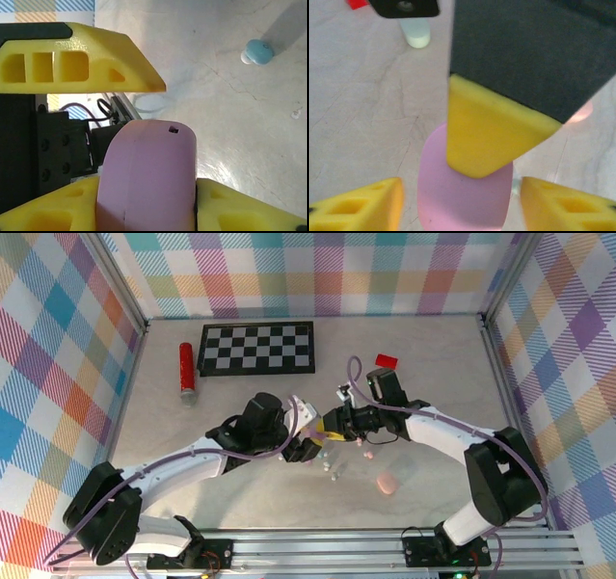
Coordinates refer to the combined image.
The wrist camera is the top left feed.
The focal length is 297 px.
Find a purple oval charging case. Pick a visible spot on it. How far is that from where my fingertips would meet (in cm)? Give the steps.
Where the fingertips would meet: pixel (147, 195), depth ≈ 9.3 cm
Purple oval charging case: pixel (147, 195), depth ≈ 7.3 cm
Ahead = object depth - fingertip depth = 7.3 - 9.3 = -2.0 cm
Right of the fingertips ≈ 0.0 cm
Down from the fingertips ≈ -0.7 cm
Straight-line distance = √(ahead² + right² + down²) = √((-2.0)² + 0.0² + (-0.7)²) = 2.1 cm
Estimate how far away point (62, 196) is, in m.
0.078
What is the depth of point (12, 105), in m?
0.145
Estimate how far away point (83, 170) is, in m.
0.432
